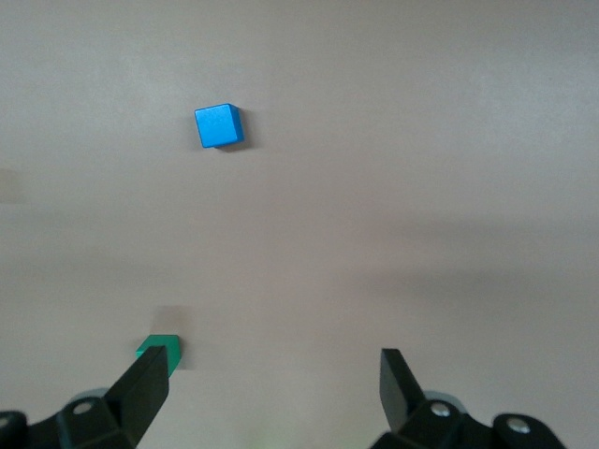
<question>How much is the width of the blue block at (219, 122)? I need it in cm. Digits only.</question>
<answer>5.8</answer>
